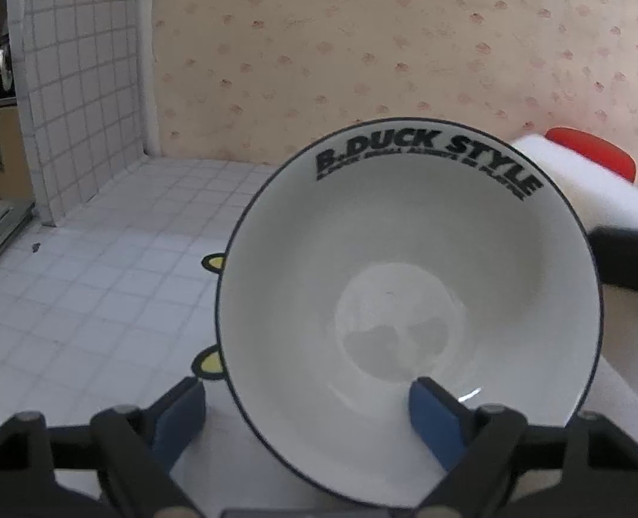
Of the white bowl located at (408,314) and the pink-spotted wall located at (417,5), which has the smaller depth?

the white bowl

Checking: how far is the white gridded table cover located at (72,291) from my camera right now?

21 cm

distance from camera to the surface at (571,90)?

29 cm

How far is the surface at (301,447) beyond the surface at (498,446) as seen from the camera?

4 cm

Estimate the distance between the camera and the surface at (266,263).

13 cm

